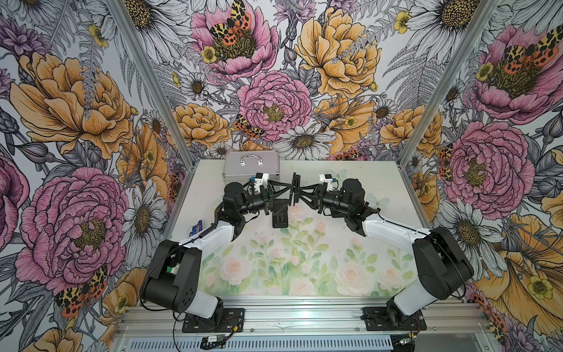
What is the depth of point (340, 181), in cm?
116.7
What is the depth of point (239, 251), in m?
0.917
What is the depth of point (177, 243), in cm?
49.0
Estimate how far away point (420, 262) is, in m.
0.480
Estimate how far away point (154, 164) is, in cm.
94.5
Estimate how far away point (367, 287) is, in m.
0.824
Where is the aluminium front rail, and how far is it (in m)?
(172, 321), 0.724 m
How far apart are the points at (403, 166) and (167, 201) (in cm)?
126.3
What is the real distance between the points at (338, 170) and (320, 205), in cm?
50.4
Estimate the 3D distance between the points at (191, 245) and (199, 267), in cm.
5.2
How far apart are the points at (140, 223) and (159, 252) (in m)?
0.487
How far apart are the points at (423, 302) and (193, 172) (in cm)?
115.3
